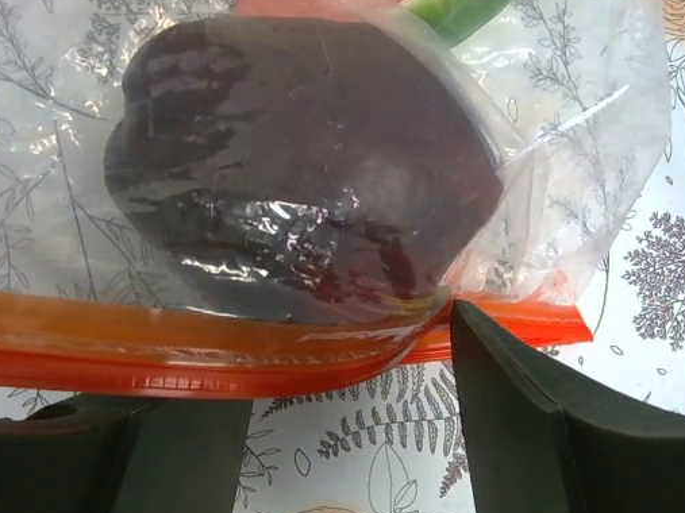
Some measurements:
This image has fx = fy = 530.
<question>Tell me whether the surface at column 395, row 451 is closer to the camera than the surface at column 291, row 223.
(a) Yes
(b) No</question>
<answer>(b)</answer>
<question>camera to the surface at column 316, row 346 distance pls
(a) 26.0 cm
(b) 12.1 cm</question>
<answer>(b)</answer>
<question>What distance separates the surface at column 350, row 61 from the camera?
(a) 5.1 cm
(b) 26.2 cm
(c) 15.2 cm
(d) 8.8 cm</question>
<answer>(c)</answer>
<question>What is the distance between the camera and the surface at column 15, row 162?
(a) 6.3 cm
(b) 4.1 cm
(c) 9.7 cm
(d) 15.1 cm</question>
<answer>(d)</answer>
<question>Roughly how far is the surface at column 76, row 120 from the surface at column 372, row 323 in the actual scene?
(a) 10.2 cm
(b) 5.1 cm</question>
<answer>(a)</answer>
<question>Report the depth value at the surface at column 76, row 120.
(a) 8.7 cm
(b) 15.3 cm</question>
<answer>(b)</answer>
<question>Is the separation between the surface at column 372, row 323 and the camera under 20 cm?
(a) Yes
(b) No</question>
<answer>(a)</answer>
